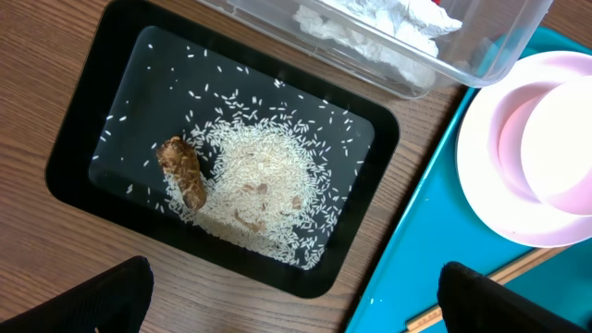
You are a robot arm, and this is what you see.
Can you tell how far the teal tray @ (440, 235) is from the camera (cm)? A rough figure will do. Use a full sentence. The camera is separated from the teal tray @ (440, 235) by 31 centimetres.
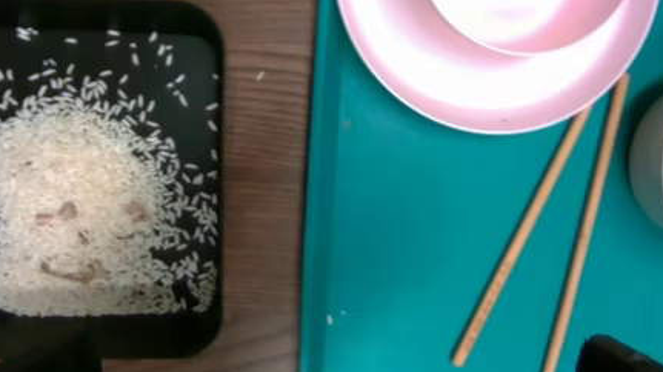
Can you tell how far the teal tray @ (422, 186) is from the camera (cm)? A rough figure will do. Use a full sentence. The camera is separated from the teal tray by 30 centimetres.
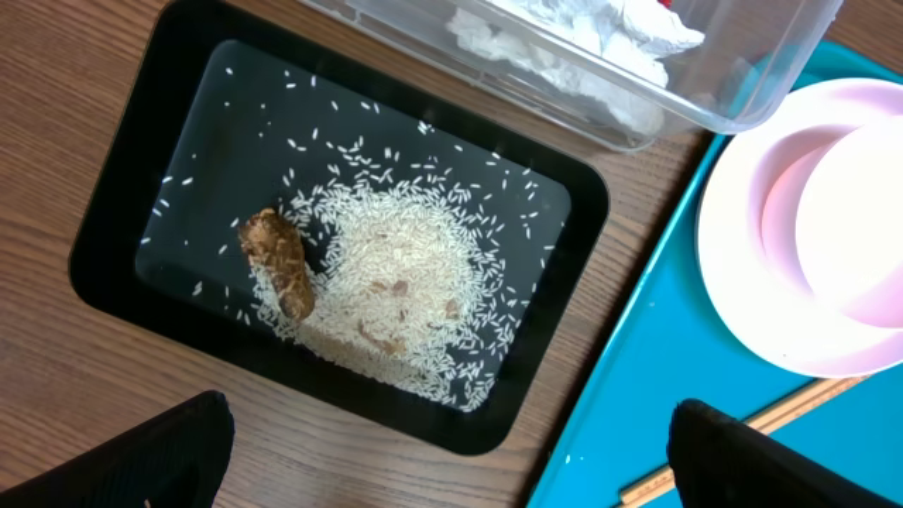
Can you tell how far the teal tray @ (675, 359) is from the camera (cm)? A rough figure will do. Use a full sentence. The camera is separated from the teal tray @ (675, 359) by 31 centimetres.
